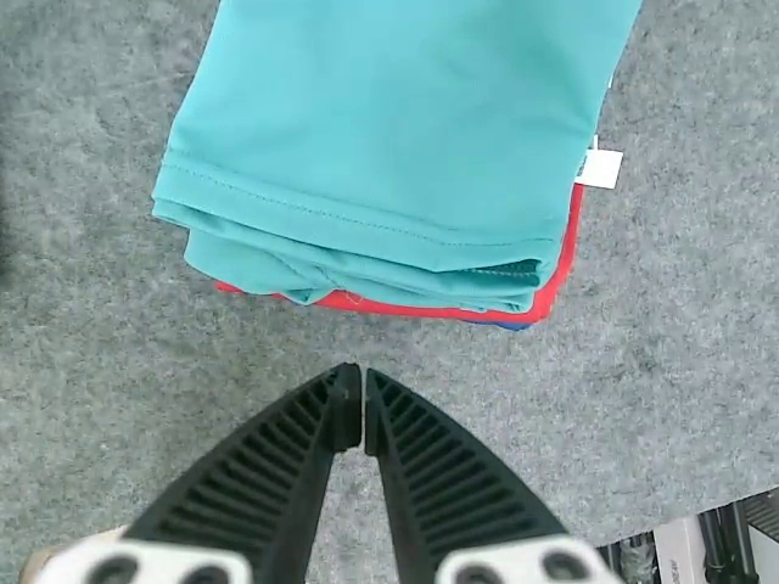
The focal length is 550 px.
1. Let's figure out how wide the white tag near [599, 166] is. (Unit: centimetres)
I'd say 1.2 centimetres.
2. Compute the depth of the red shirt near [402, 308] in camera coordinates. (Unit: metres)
About 0.229 metres.
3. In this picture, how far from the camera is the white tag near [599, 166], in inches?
7.6 inches.
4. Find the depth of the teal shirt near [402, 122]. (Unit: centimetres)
Roughly 19.1 centimetres from the viewpoint.
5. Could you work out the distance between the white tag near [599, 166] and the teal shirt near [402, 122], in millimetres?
About 71 millimetres, straight-line.
